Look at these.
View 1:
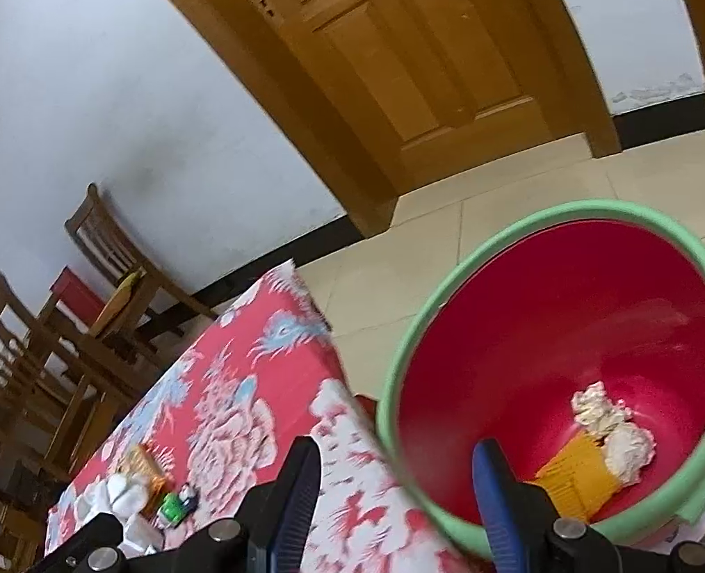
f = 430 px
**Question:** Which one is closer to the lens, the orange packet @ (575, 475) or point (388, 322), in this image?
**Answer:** orange packet @ (575, 475)

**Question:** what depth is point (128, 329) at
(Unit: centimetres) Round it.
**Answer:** 165

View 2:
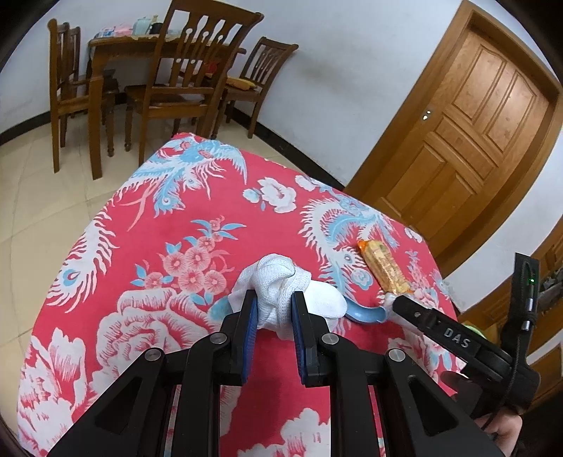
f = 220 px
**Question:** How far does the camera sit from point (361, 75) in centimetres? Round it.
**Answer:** 105

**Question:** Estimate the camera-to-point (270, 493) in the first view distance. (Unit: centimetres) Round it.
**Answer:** 9

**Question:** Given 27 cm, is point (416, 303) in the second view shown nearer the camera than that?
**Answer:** yes

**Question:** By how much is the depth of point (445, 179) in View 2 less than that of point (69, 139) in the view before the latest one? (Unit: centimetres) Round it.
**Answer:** 42

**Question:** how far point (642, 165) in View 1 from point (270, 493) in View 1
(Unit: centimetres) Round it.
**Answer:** 133

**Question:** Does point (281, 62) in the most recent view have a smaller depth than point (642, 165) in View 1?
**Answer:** no

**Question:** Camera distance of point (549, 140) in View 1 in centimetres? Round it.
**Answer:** 137

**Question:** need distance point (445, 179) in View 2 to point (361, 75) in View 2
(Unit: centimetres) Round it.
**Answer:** 91

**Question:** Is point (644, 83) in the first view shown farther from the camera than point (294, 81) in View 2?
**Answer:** no

